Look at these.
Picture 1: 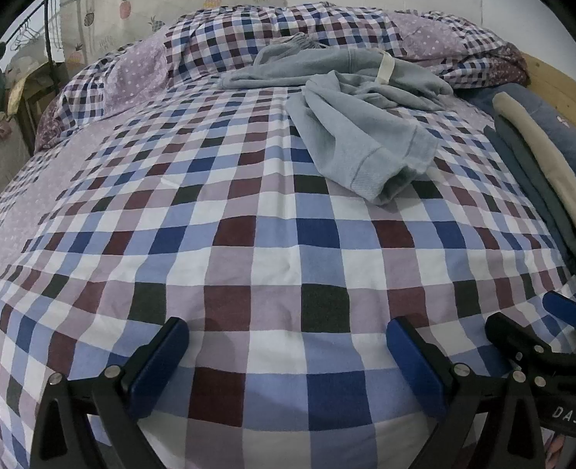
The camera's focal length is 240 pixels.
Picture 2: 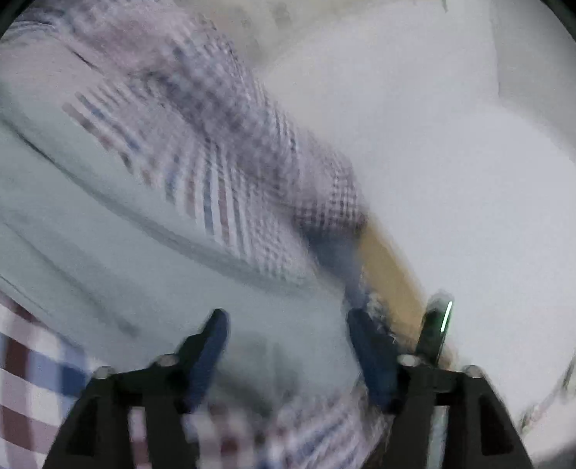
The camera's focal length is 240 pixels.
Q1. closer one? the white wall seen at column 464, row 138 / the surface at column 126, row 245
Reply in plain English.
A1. I'd say the surface at column 126, row 245.

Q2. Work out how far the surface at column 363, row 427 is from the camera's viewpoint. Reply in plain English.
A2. Roughly 434 millimeters from the viewpoint.

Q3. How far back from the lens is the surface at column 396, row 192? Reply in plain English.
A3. Around 1499 millimeters.

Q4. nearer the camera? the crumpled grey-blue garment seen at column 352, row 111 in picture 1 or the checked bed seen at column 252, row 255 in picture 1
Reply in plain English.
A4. The checked bed.

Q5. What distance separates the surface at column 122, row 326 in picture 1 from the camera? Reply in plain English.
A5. The camera is 101 millimeters from the surface at column 122, row 326 in picture 1.

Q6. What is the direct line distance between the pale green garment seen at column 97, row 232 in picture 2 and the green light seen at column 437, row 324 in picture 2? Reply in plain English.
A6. 505 millimeters

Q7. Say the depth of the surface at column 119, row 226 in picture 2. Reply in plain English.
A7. Somewhere near 229 millimeters.

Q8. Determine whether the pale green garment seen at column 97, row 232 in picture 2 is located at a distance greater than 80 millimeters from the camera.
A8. yes

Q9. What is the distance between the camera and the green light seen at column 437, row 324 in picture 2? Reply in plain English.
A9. Roughly 328 millimeters.

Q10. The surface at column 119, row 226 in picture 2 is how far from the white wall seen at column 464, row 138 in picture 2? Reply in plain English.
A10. It comes to 1962 millimeters.

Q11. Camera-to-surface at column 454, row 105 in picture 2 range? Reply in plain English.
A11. I'd estimate 1235 millimeters.

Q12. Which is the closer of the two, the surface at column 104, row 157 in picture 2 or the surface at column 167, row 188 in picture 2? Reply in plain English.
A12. The surface at column 104, row 157 in picture 2 is the nearer one.

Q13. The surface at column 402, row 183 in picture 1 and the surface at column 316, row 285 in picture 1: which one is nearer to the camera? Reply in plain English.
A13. The surface at column 316, row 285 in picture 1, it seems.

